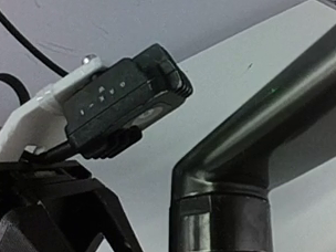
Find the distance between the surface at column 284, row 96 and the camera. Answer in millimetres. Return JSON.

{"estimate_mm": 71}

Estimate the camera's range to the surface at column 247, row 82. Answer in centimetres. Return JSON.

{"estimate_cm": 51.9}

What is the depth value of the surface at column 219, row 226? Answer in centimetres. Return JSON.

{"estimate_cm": 8.9}

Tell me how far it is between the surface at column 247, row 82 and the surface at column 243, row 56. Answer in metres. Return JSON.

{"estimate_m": 0.061}

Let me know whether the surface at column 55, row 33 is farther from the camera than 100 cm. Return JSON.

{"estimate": false}

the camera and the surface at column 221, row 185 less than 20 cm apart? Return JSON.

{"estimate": true}

